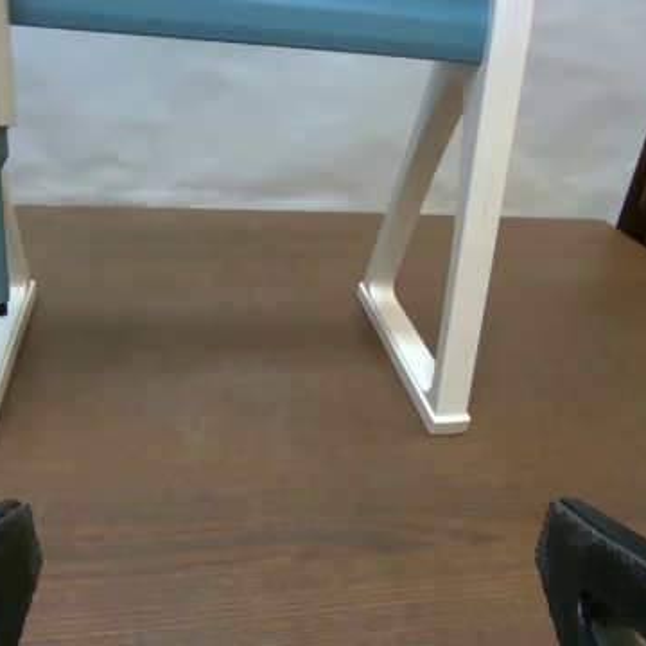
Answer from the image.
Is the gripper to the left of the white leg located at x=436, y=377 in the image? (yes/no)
Yes

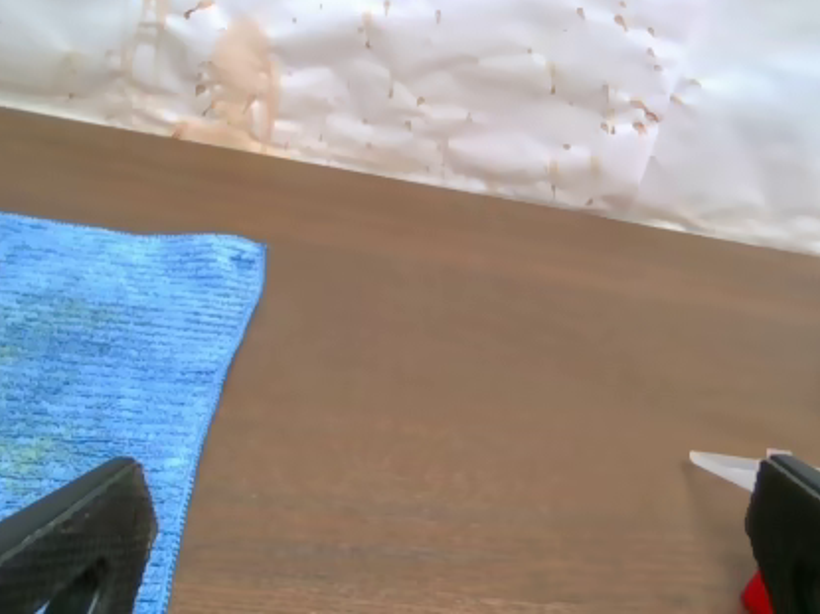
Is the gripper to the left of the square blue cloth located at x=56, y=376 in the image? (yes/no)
No

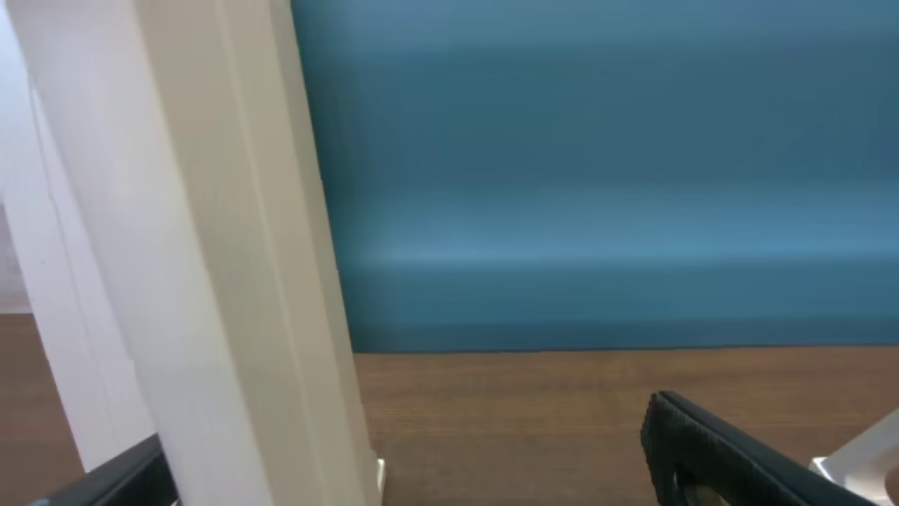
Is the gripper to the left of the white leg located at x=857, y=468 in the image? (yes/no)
Yes

